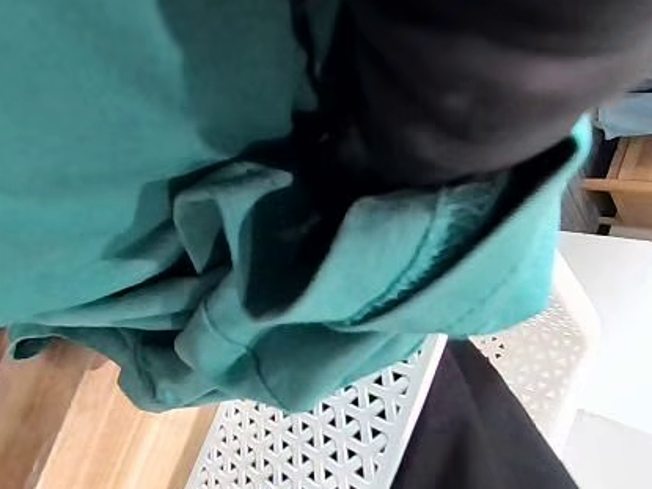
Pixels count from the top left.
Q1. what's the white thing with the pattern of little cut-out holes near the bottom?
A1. it looks like a white plastic basket or tray with a perforated pattern.

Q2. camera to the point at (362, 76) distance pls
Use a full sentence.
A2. The distance from the camera to the point at (362, 76) comes out to 6.2cm.

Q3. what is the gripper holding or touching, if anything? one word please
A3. cloth

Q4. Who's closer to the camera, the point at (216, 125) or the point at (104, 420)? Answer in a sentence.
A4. Of the point at (216, 125) and the point at (104, 420), the one in front from the camera's view is the point at (216, 125).

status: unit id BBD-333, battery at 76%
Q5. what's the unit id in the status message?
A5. the unit id is BBD-333.

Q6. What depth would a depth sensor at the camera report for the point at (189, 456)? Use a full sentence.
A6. The distance from the camera to the point at (189, 456) comes out to 24.4cm.

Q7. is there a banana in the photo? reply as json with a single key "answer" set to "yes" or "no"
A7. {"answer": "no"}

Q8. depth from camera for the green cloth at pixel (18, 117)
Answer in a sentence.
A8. From where the picture was taken, the green cloth at pixel (18, 117) is about 6.6cm away.

